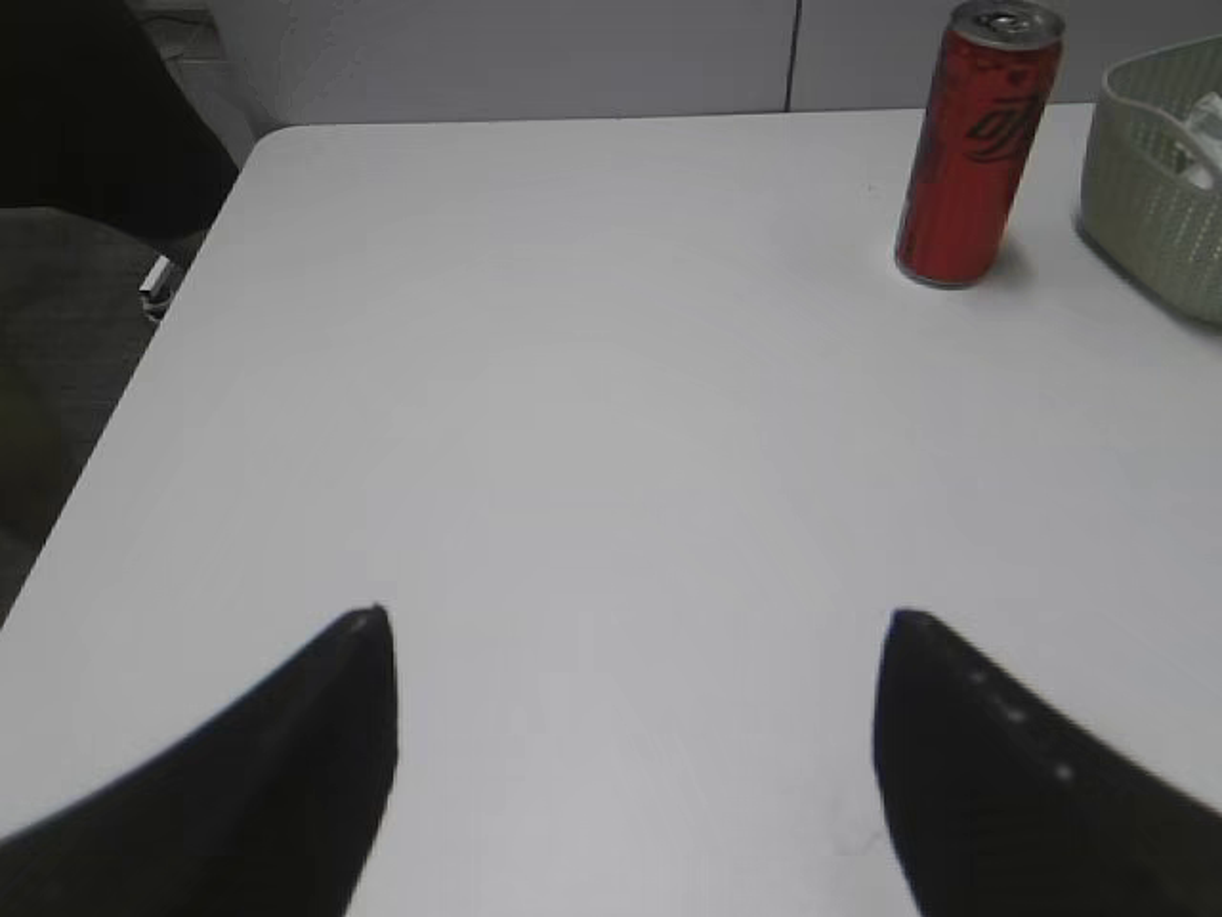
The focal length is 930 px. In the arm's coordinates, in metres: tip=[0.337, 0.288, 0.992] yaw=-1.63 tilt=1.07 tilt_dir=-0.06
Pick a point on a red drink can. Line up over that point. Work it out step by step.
Red drink can: at (999, 56)
Going straight down, the gripper lands: below the image
Error right in the image ≈ 0.171 m
Error up in the image ≈ 0.364 m
Image right, in the arm's axes = (cos(yaw), sin(yaw)) = (cos(-1.63), sin(-1.63)) = (-0.059, -0.998)
Image up, in the arm's axes = (-sin(yaw), cos(yaw)) = (0.998, -0.059)
Move = error right × image right + error up × image up = 0.171 × (-0.059, -0.998) + 0.364 × (0.998, -0.059) = (0.353, -0.192) m
Goal = tip + move = (0.337, 0.288) + (0.353, -0.192) = (0.690, 0.096) m
Length of the move = √(0.353² + (-0.192)²) = 0.402 m
Already lined up (within 0.02 m)? 0.402 ≥ 0.02, so no
